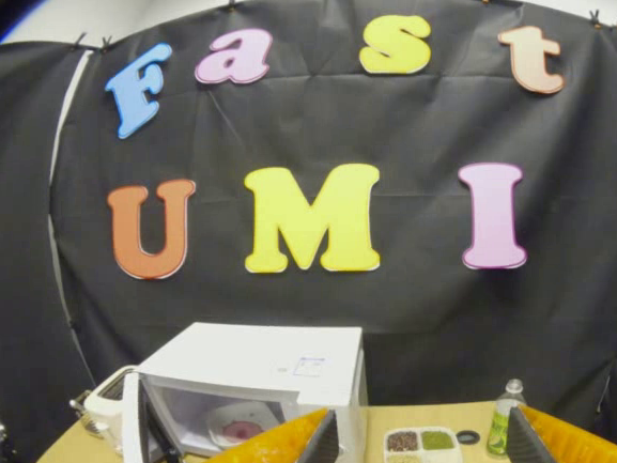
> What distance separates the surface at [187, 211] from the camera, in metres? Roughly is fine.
0.95
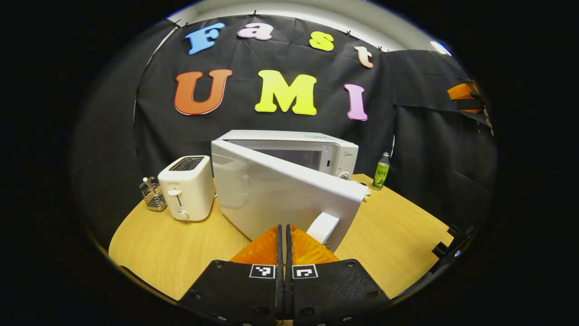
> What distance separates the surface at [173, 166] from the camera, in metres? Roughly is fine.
0.34
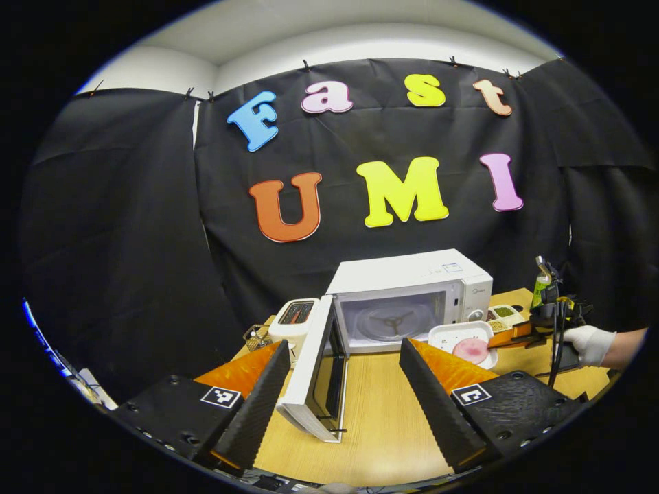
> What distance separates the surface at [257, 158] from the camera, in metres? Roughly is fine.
0.89
